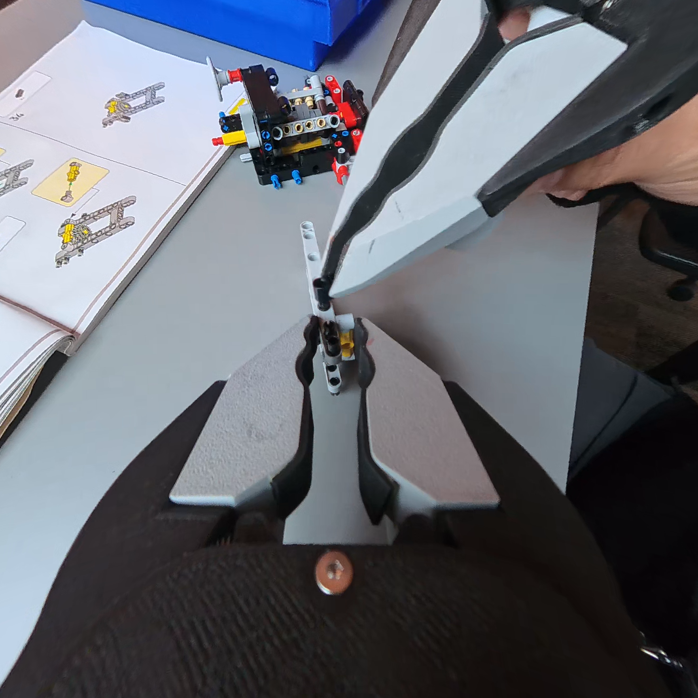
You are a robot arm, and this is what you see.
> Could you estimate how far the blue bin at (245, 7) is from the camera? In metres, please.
0.27 m.
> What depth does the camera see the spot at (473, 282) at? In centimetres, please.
22 cm.
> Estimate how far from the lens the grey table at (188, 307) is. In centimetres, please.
20 cm.
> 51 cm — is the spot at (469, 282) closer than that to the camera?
Yes.
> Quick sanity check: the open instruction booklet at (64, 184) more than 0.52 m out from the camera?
No.
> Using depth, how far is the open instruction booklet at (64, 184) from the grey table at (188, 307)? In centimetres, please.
14 cm.
